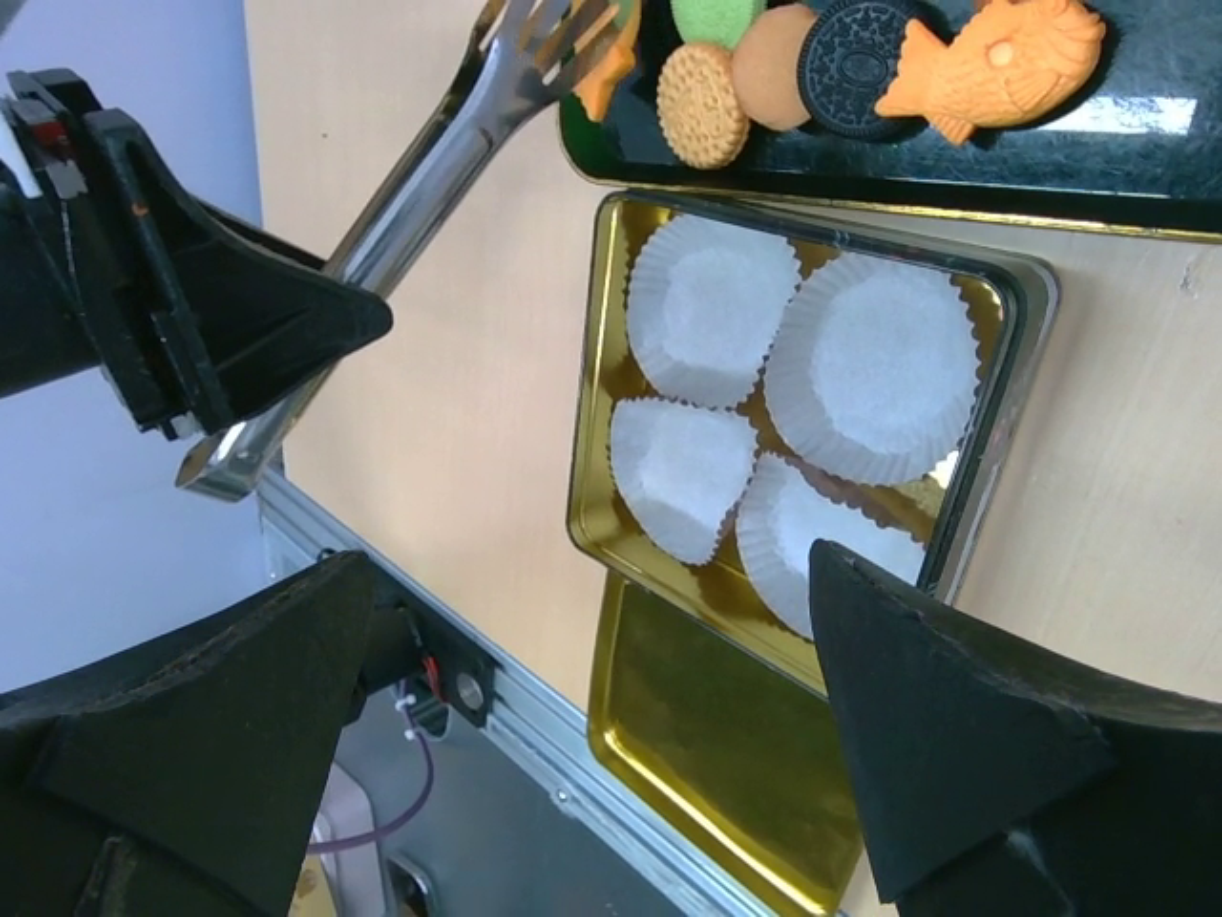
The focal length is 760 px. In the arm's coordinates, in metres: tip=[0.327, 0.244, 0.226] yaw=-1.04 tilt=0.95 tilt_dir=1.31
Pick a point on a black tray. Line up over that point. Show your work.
Black tray: pixel (1070, 161)
Where the gripper would land: (943, 425)
Error right in the image: about 0.028 m
Error up in the image: about 0.087 m
Image right, in the arm's axes = (cos(yaw), sin(yaw)) = (cos(-1.04), sin(-1.04)) = (0.506, -0.862)
Image up, in the arm's axes = (-sin(yaw), cos(yaw)) = (0.862, 0.506)
Move = error right * image right + error up * image up = 0.028 * (0.506, -0.862) + 0.087 * (0.862, 0.506) = (0.089, 0.020) m
Target = tip + move = (0.327, 0.244) + (0.089, 0.020) = (0.416, 0.264) m
Distance to move = sqrt(0.089^2 + 0.020^2) = 0.091 m
Lined up before moving (within 0.02 m)? 0.091 >= 0.02, so no
